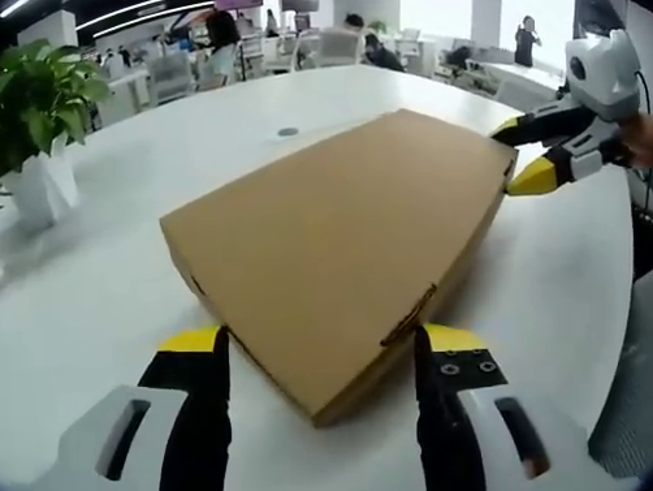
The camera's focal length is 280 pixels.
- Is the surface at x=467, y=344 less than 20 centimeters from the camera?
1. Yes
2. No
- 1
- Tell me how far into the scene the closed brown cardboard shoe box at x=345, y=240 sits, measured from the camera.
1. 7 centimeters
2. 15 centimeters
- 2
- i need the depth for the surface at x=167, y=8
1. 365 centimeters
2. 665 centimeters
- 1
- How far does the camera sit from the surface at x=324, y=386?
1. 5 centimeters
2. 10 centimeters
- 2
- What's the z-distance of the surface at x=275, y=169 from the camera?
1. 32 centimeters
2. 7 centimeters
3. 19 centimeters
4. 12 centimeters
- 3
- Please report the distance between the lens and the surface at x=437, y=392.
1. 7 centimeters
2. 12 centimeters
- 1
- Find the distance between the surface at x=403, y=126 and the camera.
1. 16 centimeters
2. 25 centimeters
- 2
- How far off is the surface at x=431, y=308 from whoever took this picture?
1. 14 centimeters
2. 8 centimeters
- 1
